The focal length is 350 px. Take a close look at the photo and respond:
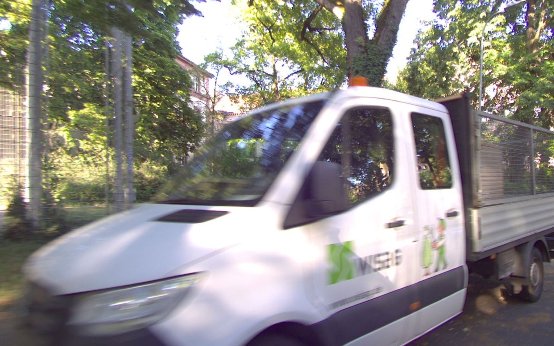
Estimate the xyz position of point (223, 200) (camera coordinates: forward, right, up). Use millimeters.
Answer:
(2092, -311, -156)

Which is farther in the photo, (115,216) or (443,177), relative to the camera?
(443,177)

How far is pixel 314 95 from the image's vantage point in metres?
2.54

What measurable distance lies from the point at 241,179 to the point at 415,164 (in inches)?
69.1

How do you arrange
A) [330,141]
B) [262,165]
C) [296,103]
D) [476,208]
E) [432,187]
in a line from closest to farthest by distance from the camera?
1. [330,141]
2. [296,103]
3. [432,187]
4. [476,208]
5. [262,165]

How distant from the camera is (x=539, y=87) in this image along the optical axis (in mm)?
15238

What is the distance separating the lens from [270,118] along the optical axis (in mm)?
2601

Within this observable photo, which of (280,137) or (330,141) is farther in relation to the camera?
(280,137)

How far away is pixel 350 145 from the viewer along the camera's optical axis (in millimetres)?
2337

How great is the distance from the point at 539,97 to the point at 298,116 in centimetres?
1668

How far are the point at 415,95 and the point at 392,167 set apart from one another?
77 cm

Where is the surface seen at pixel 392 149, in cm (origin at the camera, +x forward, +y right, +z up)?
(273, 91, 18)

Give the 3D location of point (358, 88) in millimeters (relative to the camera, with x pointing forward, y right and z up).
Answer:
(2537, 590, 585)

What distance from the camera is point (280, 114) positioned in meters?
2.63

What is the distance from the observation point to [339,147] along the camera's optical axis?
7.55ft

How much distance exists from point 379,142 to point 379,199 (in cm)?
67

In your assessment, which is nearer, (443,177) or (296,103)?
(296,103)

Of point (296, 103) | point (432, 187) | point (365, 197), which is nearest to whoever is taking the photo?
point (365, 197)

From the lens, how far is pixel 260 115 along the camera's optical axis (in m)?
2.77

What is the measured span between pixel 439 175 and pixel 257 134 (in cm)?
178

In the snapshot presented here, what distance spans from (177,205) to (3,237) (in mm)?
5954

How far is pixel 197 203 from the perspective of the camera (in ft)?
6.91

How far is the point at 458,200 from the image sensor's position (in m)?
3.15
